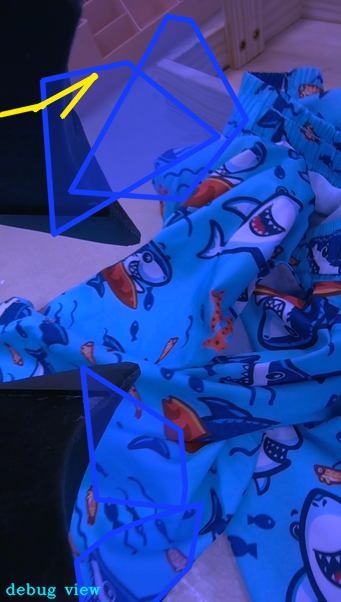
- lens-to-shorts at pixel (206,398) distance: 168 mm
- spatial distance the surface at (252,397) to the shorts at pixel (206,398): 24 mm
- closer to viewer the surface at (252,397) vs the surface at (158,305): the surface at (252,397)
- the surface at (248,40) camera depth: 382 mm
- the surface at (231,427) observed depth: 170 mm
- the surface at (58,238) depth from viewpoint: 352 mm
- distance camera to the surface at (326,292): 168 mm
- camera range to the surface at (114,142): 413 mm
